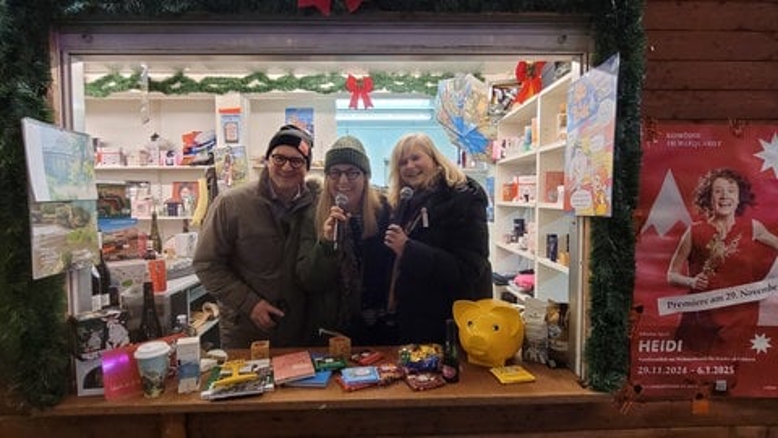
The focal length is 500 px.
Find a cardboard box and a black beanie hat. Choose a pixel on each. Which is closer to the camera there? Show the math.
Cardboard box: pixel (96, 346), depth ≈ 150.0 cm
Black beanie hat: pixel (294, 141), depth ≈ 198.6 cm
Compare the depths: 150.0 < 198.6
Closer: cardboard box
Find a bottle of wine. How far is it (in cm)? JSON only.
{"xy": [451, 354], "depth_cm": 159.1}
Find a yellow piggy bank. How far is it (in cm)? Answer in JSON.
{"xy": [488, 331], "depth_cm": 163.8}
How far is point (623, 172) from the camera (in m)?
1.475
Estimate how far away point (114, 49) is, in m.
1.489
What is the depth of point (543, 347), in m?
1.687
